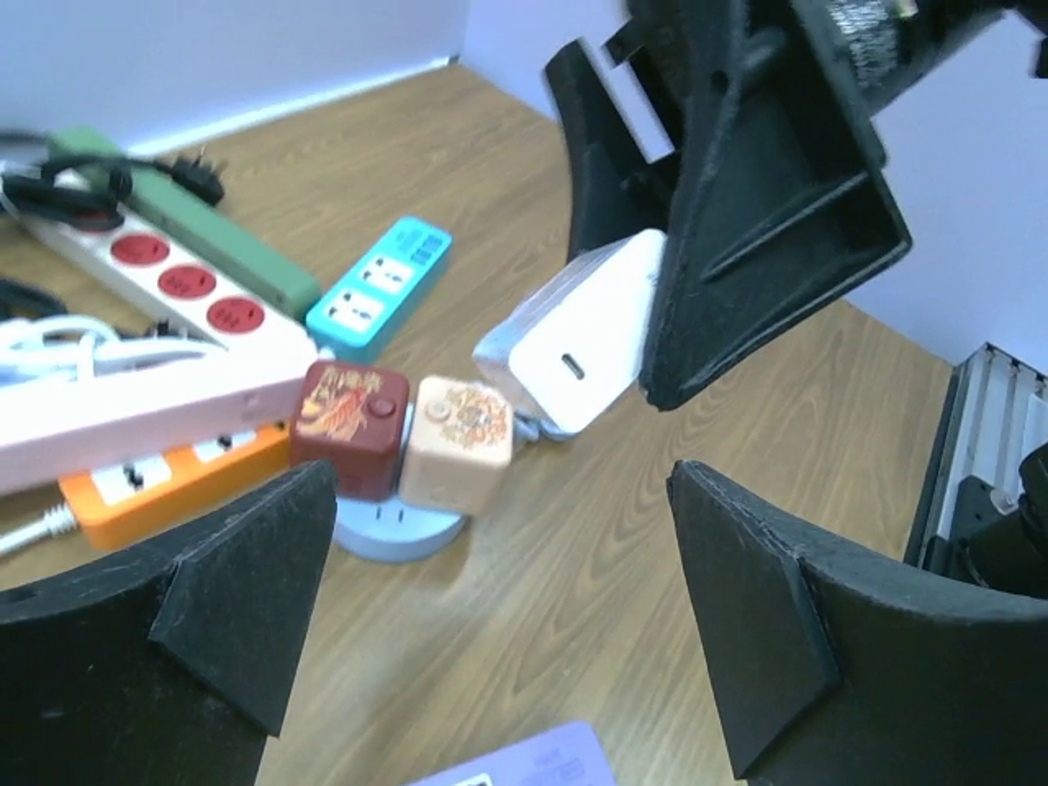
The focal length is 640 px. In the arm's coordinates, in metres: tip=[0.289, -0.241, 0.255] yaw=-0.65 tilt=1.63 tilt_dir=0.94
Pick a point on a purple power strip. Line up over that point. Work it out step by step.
Purple power strip: at (562, 757)
Where the gripper would land: (406, 749)
Gap right in the picture ≈ 0.073 m
Gap up in the picture ≈ -0.007 m
Picture right, in the arm's axes = (cos(yaw), sin(yaw)) = (cos(-0.65), sin(-0.65)) = (0.796, -0.605)
Picture up, in the arm's axes = (-sin(yaw), cos(yaw)) = (0.605, 0.796)
Move = gap right * picture right + gap up * picture up = 0.073 * (0.796, -0.605) + (-0.007) * (0.605, 0.796) = (0.054, -0.050) m
Goal = tip + move = (0.289, -0.241) + (0.054, -0.050) = (0.343, -0.291) m
Length of the move = sqrt(0.054^2 + (-0.050)^2) = 0.074 m
Lined up before moving (within 0.02 m)? 0.074 >= 0.02, so no
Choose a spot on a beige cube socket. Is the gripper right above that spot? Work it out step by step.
Beige cube socket: at (460, 442)
Where the gripper would land: (406, 749)
Gap right in the picture ≈ 0.004 m
Gap up in the picture ≈ 0.126 m
Picture right, in the arm's axes = (cos(yaw), sin(yaw)) = (cos(-0.65), sin(-0.65)) = (0.796, -0.605)
Picture up, in the arm's axes = (-sin(yaw), cos(yaw)) = (0.605, 0.796)
Move = gap right * picture right + gap up * picture up = 0.004 * (0.796, -0.605) + 0.126 * (0.605, 0.796) = (0.079, 0.098) m
Goal = tip + move = (0.289, -0.241) + (0.079, 0.098) = (0.368, -0.143) m
Length of the move = sqrt(0.079^2 + 0.098^2) = 0.126 m
Lined up (within 0.02 m)? 0.126 >= 0.02, so no
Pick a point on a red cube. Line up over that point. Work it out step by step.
Red cube: at (347, 424)
Where the gripper would land: (406, 749)
Gap right in the picture ≈ -0.055 m
Gap up in the picture ≈ 0.128 m
Picture right, in the arm's axes = (cos(yaw), sin(yaw)) = (cos(-0.65), sin(-0.65)) = (0.796, -0.605)
Picture up, in the arm's axes = (-sin(yaw), cos(yaw)) = (0.605, 0.796)
Move = gap right * picture right + gap up * picture up = -0.055 * (0.796, -0.605) + 0.128 * (0.605, 0.796) = (0.034, 0.135) m
Goal = tip + move = (0.289, -0.241) + (0.034, 0.135) = (0.323, -0.106) m
Length of the move = sqrt(0.034^2 + 0.135^2) = 0.139 m
Lined up before moving (within 0.02 m)? 0.139 >= 0.02, so no
